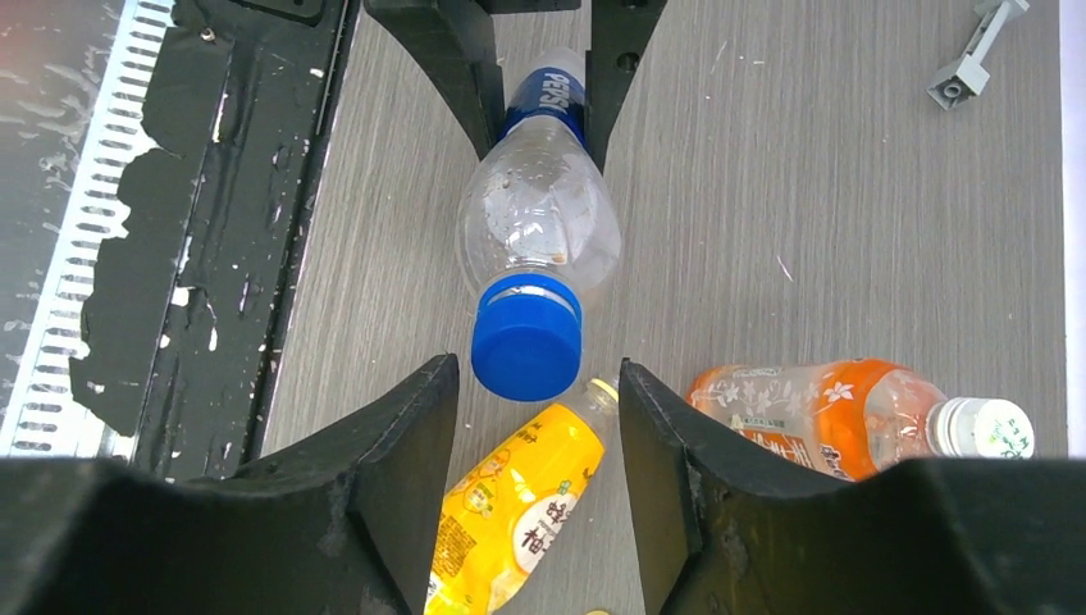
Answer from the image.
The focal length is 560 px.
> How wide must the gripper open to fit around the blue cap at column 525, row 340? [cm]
2.8 cm
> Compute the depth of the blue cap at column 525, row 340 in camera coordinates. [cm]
14.2 cm
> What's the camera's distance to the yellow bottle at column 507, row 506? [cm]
32.9 cm
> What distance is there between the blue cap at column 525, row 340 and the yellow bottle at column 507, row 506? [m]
0.217 m
